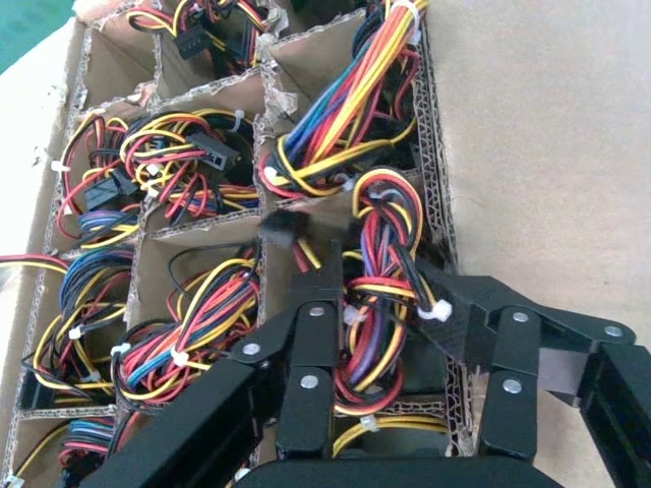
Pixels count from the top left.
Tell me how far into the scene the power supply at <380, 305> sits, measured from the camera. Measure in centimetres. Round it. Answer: The power supply at <380, 305> sits about 15 cm away.
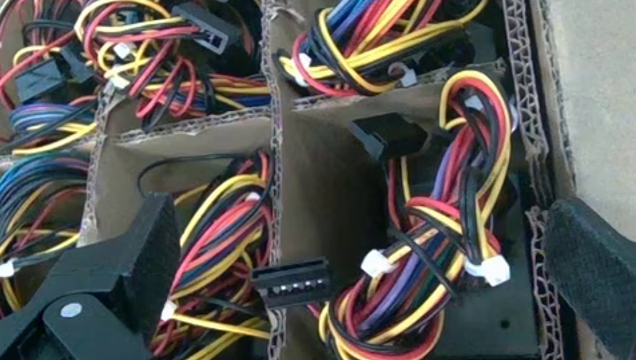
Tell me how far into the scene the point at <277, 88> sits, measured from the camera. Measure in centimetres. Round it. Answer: The point at <277, 88> sits about 20 cm away.
